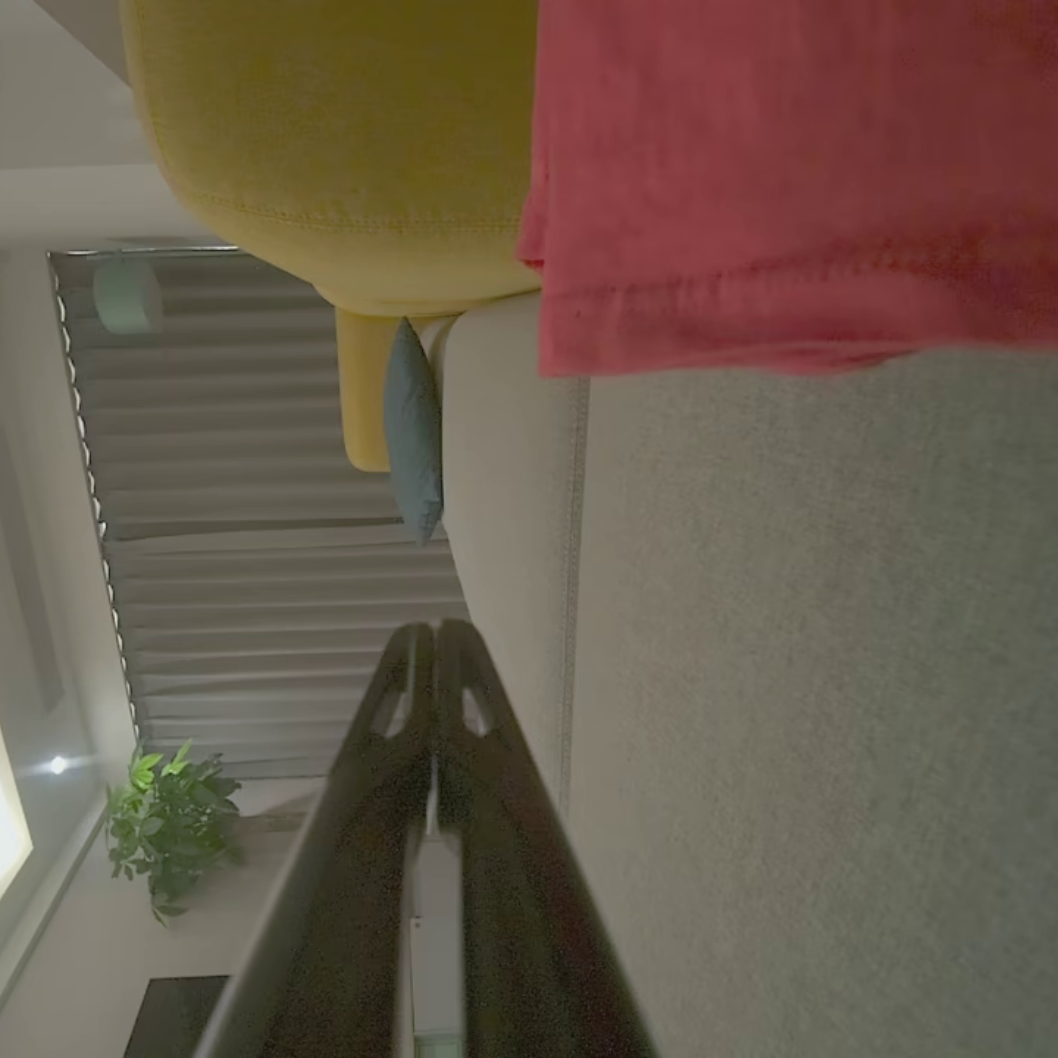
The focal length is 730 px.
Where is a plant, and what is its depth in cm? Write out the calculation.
Pixel: (169, 813)
Edge pixels: (115, 874), (224, 776)
Span in the image = sqrt((224 - 115)^2 + (874 - 776)^2) = 147 px
Physical span: about 73.4 cm
Depth = focal length * physical span / span in the image = 730 * 73.4 / 147 = 364.5 cm
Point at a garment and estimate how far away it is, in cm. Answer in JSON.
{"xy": [855, 181], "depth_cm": 9.3}
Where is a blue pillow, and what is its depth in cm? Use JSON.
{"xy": [410, 401], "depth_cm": 177.0}
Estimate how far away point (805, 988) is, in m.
0.202
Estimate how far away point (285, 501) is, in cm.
393.8
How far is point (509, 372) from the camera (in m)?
0.808
